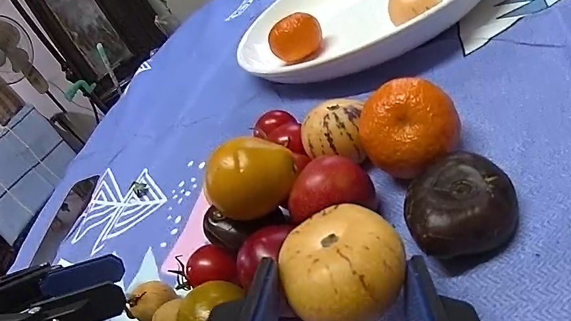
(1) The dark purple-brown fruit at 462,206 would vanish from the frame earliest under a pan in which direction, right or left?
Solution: left
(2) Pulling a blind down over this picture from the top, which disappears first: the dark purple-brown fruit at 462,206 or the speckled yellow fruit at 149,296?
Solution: the dark purple-brown fruit
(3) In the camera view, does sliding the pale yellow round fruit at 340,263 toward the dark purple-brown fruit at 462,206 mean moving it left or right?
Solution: right
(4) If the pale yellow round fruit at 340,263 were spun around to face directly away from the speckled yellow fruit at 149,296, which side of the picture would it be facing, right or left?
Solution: right
